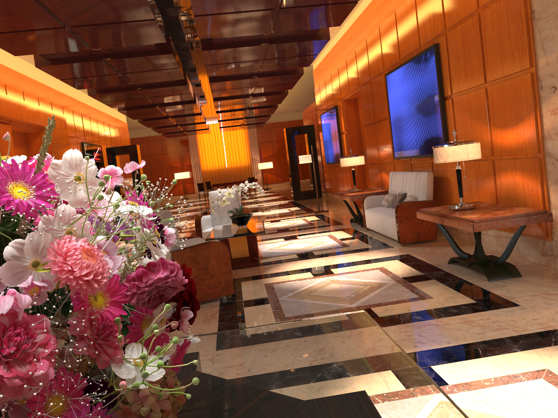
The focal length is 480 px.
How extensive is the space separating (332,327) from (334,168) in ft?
39.0

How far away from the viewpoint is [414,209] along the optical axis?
6372mm

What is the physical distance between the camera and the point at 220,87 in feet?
38.1

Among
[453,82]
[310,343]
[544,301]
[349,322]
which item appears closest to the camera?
[310,343]

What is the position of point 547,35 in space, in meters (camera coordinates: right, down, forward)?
(2.36, -1.36, 4.24)

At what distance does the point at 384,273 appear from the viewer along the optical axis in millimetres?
5098

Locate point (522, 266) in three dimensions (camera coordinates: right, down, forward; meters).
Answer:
(2.38, 0.75, 4.71)

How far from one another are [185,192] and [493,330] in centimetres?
2513

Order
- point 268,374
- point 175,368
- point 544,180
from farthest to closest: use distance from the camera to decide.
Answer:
point 544,180, point 268,374, point 175,368

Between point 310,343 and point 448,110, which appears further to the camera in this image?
point 448,110

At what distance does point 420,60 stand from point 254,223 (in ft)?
10.7

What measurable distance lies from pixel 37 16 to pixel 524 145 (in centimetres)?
542

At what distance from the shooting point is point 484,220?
413 centimetres

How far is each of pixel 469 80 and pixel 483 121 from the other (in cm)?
54

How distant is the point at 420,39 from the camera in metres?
6.73

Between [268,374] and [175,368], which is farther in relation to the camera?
[268,374]

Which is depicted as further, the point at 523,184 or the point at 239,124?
the point at 239,124

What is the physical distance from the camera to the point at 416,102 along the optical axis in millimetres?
7020

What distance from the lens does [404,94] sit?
7437mm

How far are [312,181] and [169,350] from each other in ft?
49.3

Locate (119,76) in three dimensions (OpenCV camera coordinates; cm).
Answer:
(-299, -213, 907)

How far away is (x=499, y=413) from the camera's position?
7.36 ft

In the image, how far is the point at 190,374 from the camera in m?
1.28
